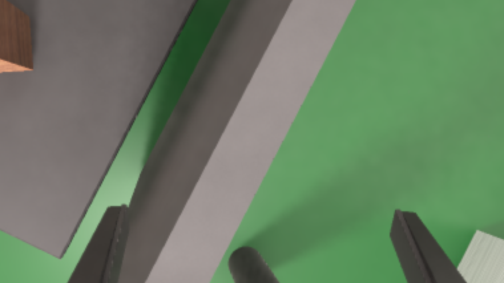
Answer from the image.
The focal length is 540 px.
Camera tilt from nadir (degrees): 10
